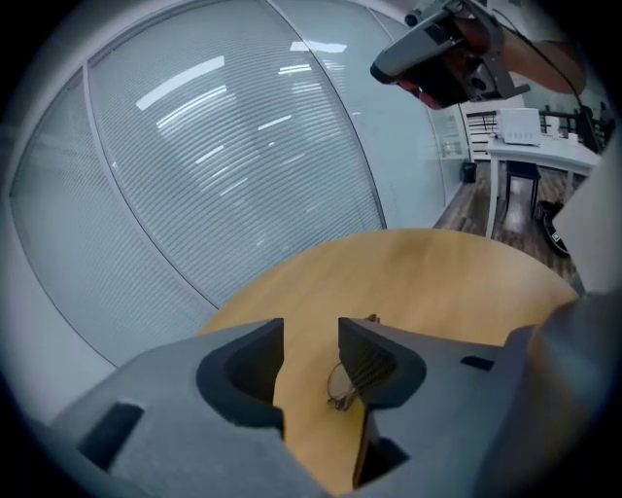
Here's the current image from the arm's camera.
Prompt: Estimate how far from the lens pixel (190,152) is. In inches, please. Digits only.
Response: 16

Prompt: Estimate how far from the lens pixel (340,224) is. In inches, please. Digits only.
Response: 32

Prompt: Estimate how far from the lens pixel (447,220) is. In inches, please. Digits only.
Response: 53

